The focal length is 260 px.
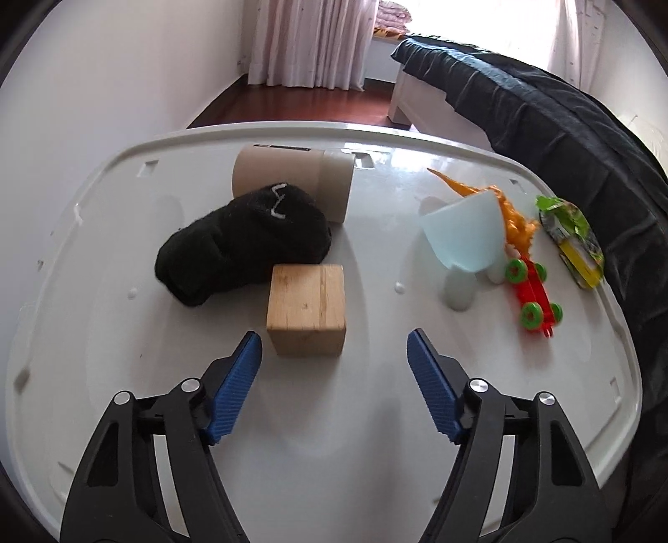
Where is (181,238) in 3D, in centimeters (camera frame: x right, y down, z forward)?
(-7.8, -1.7, 11.3)

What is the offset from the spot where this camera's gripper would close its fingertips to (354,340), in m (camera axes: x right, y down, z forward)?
(0.010, 0.002, 0.005)

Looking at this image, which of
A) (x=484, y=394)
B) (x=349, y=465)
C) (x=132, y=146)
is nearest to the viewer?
(x=484, y=394)

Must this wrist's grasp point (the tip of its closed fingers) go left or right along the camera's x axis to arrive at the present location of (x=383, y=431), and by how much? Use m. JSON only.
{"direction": "right", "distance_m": 0.023}

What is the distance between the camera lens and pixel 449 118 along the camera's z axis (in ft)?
2.24

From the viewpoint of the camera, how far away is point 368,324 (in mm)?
142

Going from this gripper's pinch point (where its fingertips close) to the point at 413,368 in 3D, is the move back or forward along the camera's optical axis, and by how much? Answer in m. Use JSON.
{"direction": "back", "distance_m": 0.023}

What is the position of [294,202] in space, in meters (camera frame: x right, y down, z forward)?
(-0.021, -0.034, 0.123)

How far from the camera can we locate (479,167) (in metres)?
0.28

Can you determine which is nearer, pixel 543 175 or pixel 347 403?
pixel 347 403

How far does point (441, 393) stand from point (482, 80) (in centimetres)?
72.6

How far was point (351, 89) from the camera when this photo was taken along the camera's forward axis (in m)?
1.55

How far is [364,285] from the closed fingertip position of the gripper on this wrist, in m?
0.04

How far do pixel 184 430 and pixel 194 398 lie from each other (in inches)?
0.55

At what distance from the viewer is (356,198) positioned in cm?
20.2

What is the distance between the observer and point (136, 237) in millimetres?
150

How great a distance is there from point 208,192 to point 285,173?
8.9 centimetres

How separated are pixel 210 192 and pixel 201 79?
1126 mm

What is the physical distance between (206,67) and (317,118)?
64.3cm

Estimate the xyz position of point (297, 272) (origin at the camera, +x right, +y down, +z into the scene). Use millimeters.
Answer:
(-18, 1, 120)

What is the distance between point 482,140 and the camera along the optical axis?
0.54 m

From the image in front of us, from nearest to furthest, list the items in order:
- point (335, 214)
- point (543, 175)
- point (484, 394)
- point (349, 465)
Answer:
point (484, 394) → point (349, 465) → point (335, 214) → point (543, 175)

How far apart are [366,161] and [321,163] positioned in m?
0.11

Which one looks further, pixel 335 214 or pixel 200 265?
pixel 335 214

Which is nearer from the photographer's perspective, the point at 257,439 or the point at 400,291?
the point at 257,439

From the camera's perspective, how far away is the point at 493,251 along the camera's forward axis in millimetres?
156

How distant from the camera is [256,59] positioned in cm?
123.6
